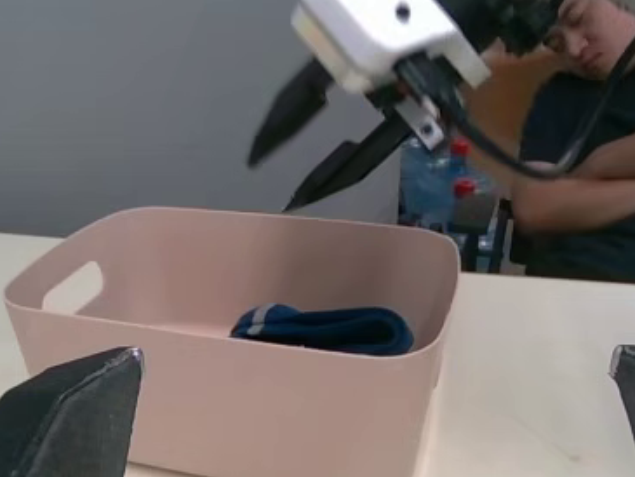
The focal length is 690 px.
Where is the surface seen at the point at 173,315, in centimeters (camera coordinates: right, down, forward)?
(-10.5, 5.7, 49.8)

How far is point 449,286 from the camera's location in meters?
0.39

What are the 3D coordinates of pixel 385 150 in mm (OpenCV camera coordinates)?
(32, -40, 327)

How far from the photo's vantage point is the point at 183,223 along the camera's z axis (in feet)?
1.56

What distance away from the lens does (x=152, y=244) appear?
482 millimetres

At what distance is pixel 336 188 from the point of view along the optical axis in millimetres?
355

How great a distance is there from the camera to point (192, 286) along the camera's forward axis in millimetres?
490

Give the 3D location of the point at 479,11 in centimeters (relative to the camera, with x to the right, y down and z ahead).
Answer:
(6.8, -9.5, 30.0)

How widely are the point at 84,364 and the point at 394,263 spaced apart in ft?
1.22

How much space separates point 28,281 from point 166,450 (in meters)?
0.13

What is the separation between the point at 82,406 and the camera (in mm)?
77

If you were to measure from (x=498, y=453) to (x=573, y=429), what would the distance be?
0.05 metres

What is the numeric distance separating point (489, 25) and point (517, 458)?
228 mm

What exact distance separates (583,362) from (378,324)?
17.8 centimetres

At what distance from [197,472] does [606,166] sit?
0.81 metres

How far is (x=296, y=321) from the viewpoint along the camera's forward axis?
0.39 metres

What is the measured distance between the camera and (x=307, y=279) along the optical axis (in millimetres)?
471

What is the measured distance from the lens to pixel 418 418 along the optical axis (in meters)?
0.33
